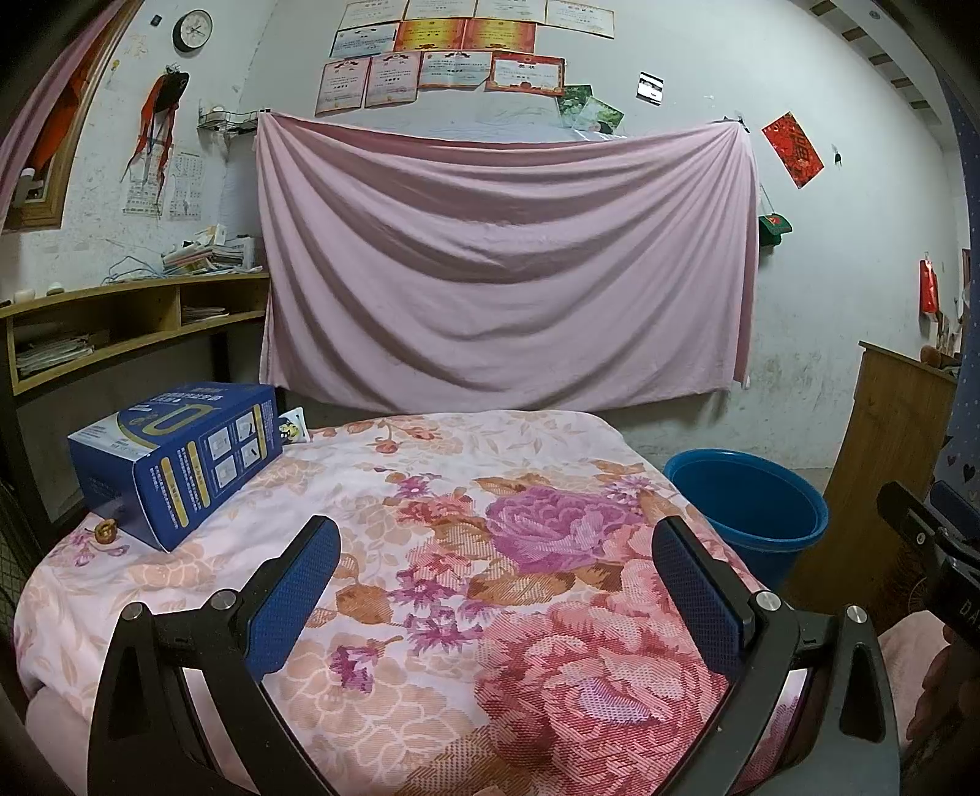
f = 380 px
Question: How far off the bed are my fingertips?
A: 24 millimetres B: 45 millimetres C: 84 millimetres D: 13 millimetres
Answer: C: 84 millimetres

